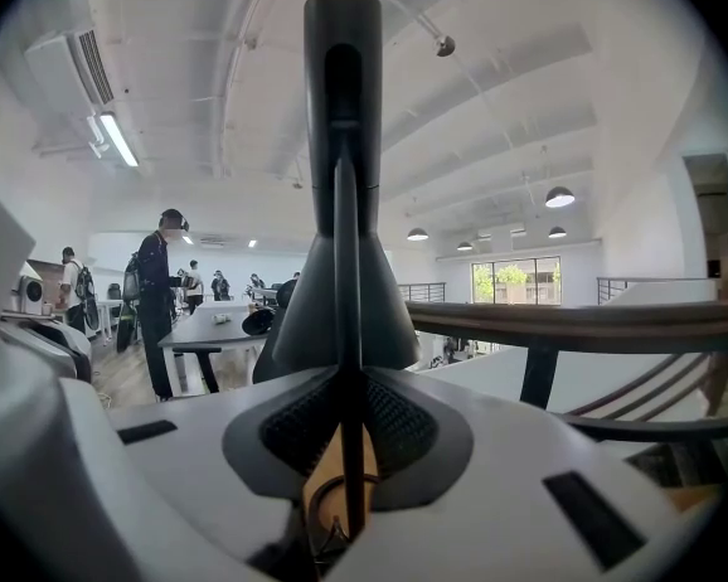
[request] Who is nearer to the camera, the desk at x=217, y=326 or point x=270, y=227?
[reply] desk at x=217, y=326
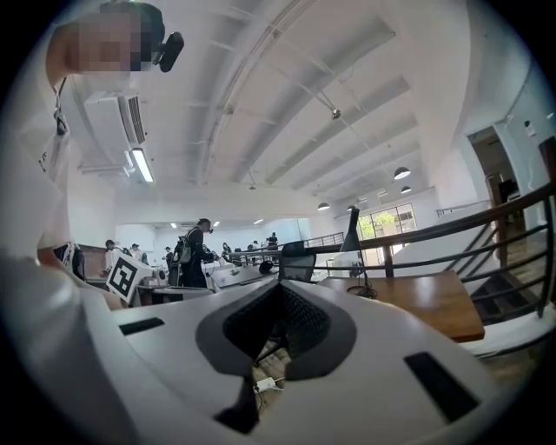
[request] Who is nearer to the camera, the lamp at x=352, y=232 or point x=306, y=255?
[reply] lamp at x=352, y=232
